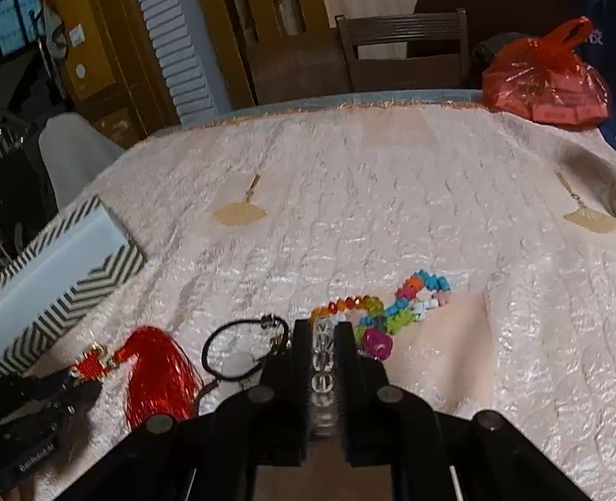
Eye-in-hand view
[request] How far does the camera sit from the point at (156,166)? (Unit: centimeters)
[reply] 56.6 centimeters
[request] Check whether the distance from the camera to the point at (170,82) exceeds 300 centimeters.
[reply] no
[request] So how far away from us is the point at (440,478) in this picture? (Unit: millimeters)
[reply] 45 millimeters
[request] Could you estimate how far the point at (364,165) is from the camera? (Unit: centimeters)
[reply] 38.5 centimeters
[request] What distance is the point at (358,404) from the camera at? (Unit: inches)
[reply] 2.8 inches
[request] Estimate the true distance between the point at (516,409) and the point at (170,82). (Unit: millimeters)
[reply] 1439 millimeters
